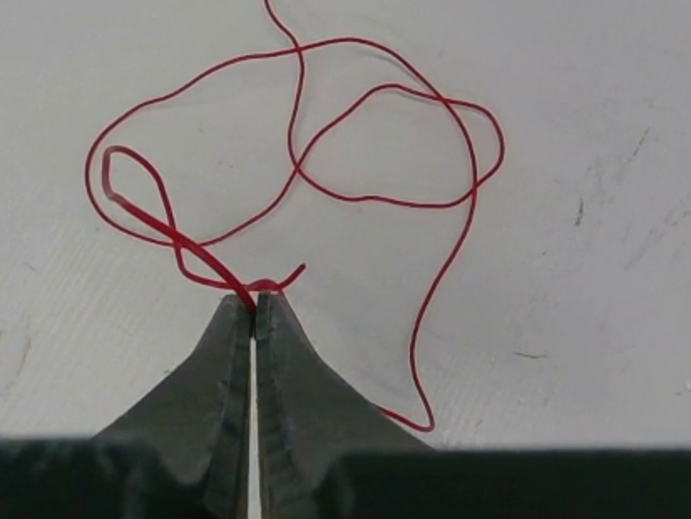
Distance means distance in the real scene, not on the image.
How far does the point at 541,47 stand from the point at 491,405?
0.169 m

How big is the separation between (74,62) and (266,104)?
0.344 feet

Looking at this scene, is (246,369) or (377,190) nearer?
(246,369)

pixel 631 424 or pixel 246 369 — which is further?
pixel 631 424

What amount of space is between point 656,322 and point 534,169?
8.4cm

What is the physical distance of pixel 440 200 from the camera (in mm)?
341

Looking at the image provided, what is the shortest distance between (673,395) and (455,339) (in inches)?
3.63

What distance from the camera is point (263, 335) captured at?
0.392 ft

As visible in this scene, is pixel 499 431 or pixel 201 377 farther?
pixel 499 431

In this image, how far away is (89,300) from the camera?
0.337 meters

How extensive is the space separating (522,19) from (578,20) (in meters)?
0.025

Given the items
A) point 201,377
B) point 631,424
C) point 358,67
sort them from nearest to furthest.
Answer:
point 201,377 < point 631,424 < point 358,67

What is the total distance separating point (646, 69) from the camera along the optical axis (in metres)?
0.348

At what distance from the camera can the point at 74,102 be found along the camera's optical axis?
35.2cm

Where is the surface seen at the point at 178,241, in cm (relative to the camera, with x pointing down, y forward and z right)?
(-0.8, 33.8, -8.0)

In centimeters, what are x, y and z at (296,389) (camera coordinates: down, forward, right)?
(1.7, 9.4, -0.7)

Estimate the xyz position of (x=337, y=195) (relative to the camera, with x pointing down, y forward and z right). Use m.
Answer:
(-0.031, 0.342, -0.005)

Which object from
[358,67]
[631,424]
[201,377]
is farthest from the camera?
[358,67]

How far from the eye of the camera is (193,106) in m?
0.351

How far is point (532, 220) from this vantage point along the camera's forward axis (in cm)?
33.8

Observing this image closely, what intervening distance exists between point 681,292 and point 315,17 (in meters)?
0.210

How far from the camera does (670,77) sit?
347mm

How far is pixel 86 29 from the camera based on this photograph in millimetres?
359
